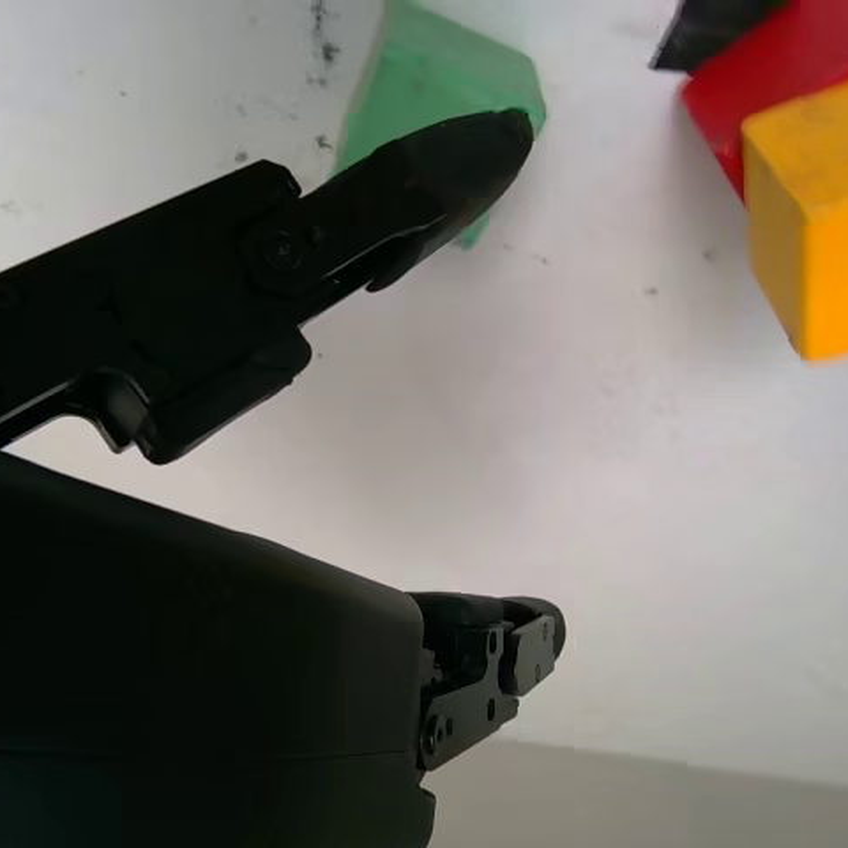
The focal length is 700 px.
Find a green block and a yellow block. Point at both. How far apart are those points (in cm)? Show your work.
Green block: pixel (437, 71), depth ≈ 18.1 cm
Yellow block: pixel (829, 154), depth ≈ 16.1 cm
Difference in the image plane ≈ 9.4 cm
Depth difference = 18.1 − 16.1 = 2.0 cm
Total distance = √(difference in the image plane² + depth difference²) = √(9.4² + 2.0²) = 9.6 cm
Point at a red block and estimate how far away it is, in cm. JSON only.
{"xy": [813, 45], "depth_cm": 18.7}
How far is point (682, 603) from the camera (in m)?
0.462
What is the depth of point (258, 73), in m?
0.230
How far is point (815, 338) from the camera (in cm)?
17.6
